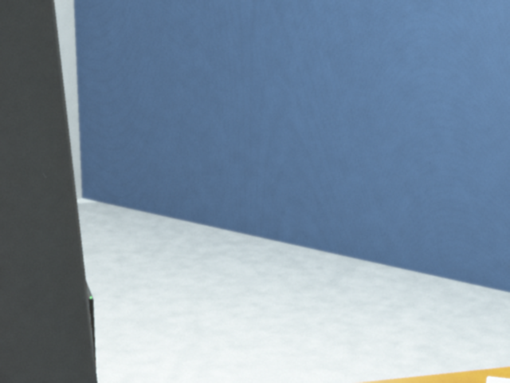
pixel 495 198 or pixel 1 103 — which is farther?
pixel 495 198

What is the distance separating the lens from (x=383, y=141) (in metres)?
4.17

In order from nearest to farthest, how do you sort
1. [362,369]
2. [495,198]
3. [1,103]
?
[1,103] < [362,369] < [495,198]

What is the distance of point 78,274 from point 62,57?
4817 mm

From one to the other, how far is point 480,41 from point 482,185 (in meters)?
0.57

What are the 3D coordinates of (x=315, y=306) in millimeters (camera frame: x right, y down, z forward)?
(230, 440, 3789)

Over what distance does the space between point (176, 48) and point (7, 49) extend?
4391 mm

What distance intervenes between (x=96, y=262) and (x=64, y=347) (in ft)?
12.82

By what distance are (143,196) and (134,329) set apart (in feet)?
5.31

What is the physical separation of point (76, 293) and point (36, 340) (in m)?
0.03

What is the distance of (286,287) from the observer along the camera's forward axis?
13.120ft

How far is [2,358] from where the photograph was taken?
0.44 metres

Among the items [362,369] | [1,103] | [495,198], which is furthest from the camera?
[495,198]

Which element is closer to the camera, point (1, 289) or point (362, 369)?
point (1, 289)

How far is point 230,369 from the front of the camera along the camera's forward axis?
322.8 cm

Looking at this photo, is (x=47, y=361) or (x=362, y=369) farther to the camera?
(x=362, y=369)

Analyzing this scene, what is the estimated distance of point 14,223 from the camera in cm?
43.6

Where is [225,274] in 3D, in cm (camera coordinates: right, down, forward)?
(-12.5, 34.9, 415.2)

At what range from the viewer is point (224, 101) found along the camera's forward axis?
183.10 inches

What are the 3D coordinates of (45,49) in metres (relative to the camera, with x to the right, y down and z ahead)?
(-0.094, -0.064, 0.445)

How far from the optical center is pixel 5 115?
431 millimetres

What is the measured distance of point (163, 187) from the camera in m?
5.00

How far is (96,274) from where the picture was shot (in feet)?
13.65
